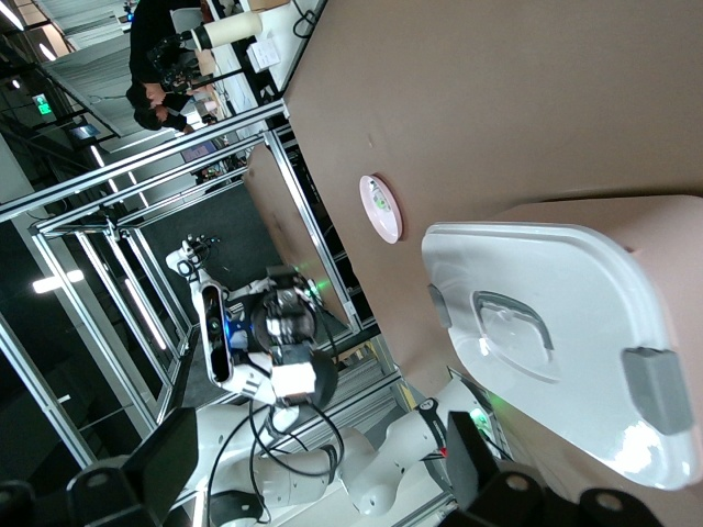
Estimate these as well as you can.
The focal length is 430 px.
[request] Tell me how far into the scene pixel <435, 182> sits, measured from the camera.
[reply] Approx. 31.0 inches
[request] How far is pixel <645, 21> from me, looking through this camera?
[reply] Approx. 13.6 inches
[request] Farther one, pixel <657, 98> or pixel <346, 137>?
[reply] Pixel <346, 137>
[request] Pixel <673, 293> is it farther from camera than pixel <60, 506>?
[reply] Yes
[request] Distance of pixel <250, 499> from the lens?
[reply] Approx. 27.5 inches
